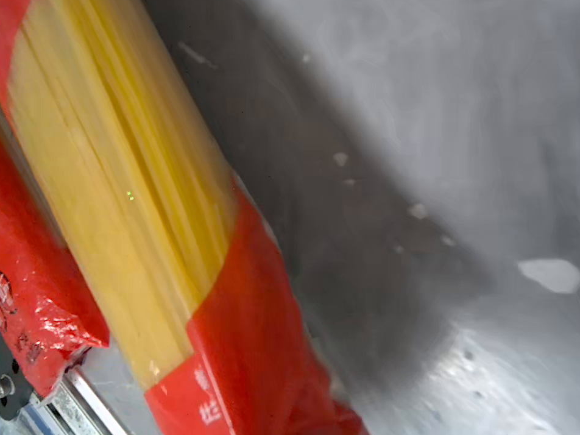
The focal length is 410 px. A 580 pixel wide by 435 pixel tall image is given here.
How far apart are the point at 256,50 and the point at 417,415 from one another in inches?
4.86

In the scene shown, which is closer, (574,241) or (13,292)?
(574,241)

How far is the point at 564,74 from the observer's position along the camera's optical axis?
0.104m

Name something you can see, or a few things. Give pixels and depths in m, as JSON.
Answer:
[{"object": "long red plastic spaghetti pack", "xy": [122, 137], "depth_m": 0.097}]

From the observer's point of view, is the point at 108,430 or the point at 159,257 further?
the point at 108,430

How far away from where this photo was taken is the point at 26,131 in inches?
4.46

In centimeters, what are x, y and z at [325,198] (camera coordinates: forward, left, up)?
(13.5, -1.1, 0.5)

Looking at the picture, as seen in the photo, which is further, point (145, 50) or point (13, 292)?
point (13, 292)

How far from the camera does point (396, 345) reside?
13.5 cm

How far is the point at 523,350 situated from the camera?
12.0 cm

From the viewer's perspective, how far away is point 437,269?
0.410 ft

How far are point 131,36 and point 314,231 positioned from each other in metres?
0.077

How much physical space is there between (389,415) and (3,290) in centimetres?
16.8

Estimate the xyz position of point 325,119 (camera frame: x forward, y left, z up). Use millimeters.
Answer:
(129, -10, 28)

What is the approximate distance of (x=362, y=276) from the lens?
0.135 metres

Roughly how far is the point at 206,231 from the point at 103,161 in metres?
0.032

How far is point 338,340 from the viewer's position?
0.470 feet

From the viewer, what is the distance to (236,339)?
0.293ft
